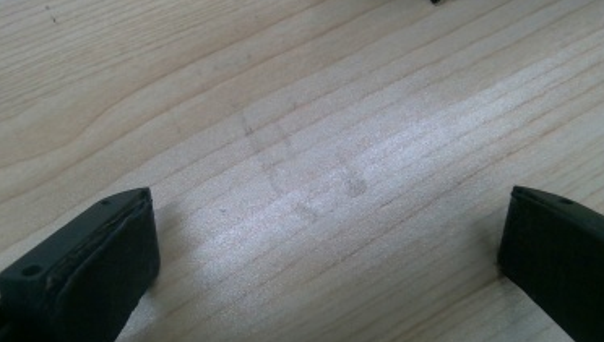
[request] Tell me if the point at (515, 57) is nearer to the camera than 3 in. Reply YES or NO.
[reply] NO
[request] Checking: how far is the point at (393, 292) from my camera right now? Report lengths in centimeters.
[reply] Its depth is about 9.4 cm.
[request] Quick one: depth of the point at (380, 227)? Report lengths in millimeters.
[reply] Close to 99 mm.
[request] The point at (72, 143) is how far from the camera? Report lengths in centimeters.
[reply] I'd say 10.6 cm.
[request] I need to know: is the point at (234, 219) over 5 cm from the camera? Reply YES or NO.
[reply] YES
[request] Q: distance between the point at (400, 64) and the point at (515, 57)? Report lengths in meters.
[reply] It's about 0.037 m.
